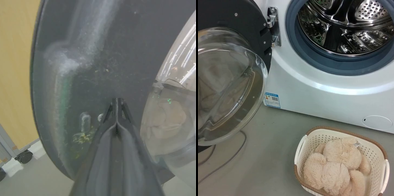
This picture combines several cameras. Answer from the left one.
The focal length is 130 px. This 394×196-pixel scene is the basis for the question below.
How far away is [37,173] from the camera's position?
2.213 feet

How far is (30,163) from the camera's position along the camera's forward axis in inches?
29.04

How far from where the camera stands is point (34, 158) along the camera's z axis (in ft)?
2.473

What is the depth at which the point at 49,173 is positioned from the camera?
66.3cm

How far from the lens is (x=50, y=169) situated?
0.679 meters
